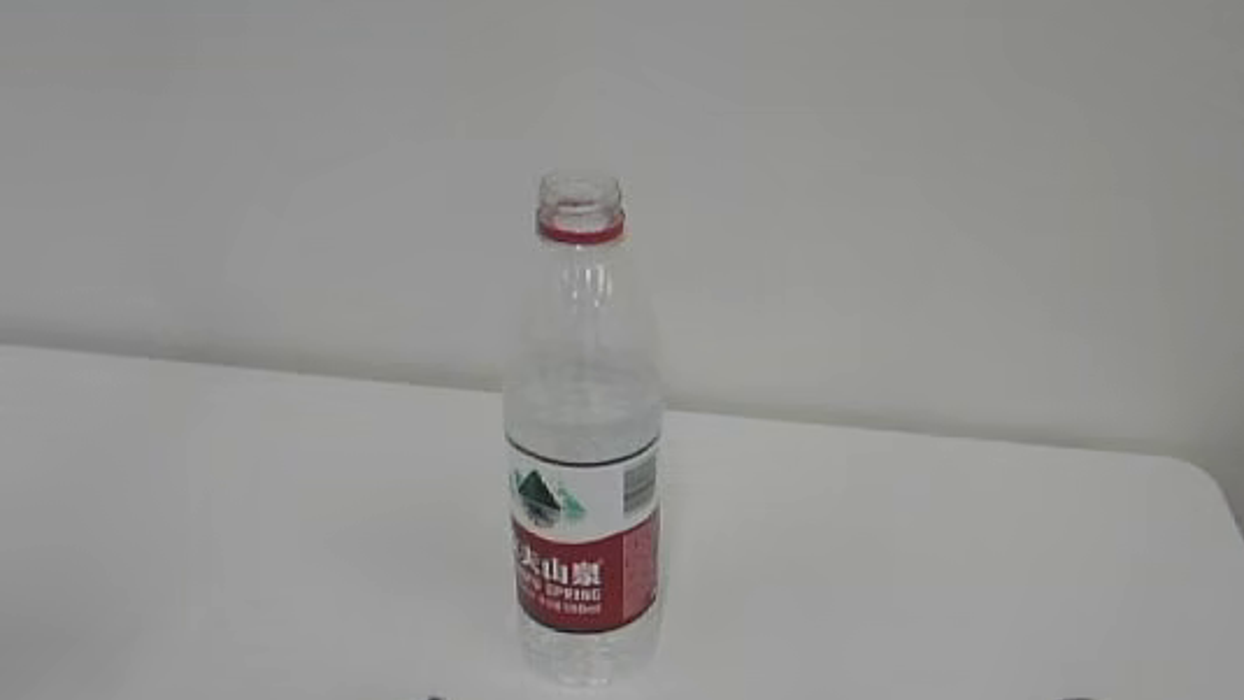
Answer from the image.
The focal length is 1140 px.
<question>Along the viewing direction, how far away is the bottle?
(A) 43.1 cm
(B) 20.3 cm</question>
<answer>A</answer>
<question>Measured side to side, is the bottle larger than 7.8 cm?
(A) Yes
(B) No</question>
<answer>B</answer>
